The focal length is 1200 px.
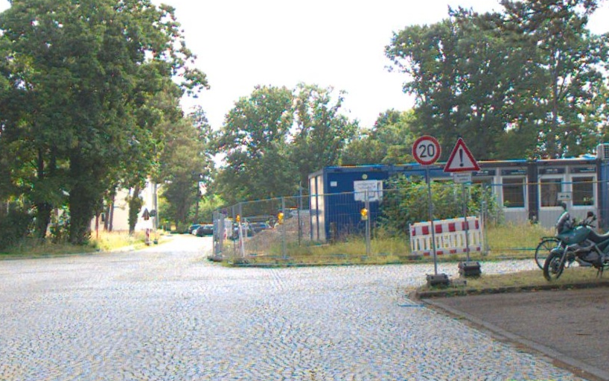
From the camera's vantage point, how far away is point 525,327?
16866 millimetres

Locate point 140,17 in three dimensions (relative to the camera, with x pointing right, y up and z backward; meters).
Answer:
(-10.35, 10.41, -75.67)

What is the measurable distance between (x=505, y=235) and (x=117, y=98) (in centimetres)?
3751

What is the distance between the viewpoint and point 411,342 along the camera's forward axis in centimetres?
1540

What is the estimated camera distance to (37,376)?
1187cm

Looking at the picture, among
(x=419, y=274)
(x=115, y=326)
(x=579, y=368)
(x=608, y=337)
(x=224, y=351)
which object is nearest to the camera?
(x=579, y=368)

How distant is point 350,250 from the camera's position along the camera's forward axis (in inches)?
1505

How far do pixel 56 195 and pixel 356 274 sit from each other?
141 feet

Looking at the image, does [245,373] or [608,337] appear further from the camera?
[608,337]

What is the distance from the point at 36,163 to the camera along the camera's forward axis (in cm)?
7808

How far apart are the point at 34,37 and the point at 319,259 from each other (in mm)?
35950

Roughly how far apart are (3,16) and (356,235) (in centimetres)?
3603

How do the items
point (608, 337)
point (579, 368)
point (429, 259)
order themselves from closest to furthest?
point (579, 368)
point (608, 337)
point (429, 259)

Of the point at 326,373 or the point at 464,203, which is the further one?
the point at 464,203

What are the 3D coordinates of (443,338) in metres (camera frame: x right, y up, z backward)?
(1.83, -1.87, -15.93)

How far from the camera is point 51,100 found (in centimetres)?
7090

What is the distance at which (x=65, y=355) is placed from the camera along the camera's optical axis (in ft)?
45.0

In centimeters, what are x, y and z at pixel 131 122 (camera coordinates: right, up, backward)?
(-1064, 397, -7343)

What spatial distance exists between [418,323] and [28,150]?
60310 millimetres

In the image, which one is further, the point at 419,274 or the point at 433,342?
the point at 419,274

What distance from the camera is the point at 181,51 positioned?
78367mm

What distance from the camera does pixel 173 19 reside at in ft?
244

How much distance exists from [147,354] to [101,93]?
56720 millimetres
